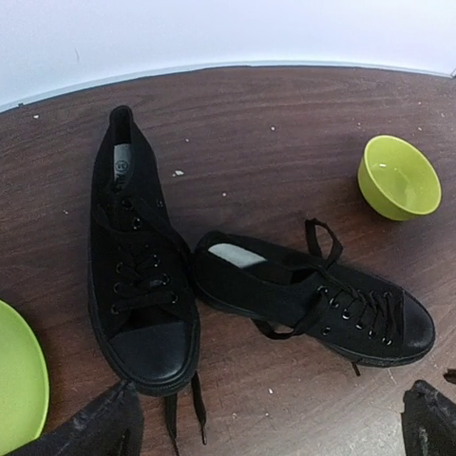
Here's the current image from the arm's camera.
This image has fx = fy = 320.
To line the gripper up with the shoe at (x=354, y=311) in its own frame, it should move 0.070 m to the right and 0.077 m down.
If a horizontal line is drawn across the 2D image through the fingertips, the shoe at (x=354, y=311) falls above it.
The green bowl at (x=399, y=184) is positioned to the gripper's right.
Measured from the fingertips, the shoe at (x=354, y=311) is 0.181 m away.
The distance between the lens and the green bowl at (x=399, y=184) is 0.393 m.
